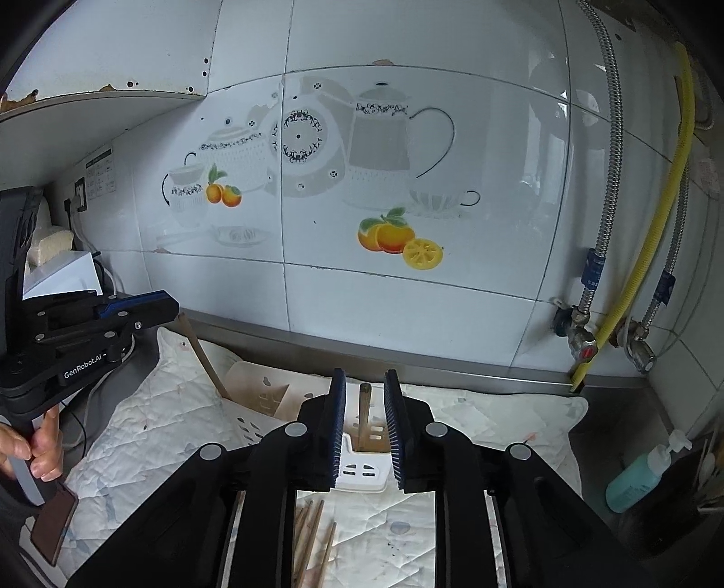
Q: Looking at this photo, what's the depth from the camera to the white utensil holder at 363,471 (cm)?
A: 27.0 cm from the camera.
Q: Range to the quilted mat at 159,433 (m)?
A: The depth is 0.324 m.
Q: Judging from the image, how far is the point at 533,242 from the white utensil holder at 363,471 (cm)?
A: They're about 32.3 cm apart.
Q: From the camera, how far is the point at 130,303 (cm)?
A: About 14.1 cm from the camera.
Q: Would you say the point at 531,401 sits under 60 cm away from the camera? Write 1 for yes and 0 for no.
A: 1
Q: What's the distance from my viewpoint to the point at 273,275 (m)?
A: The depth is 0.371 m.
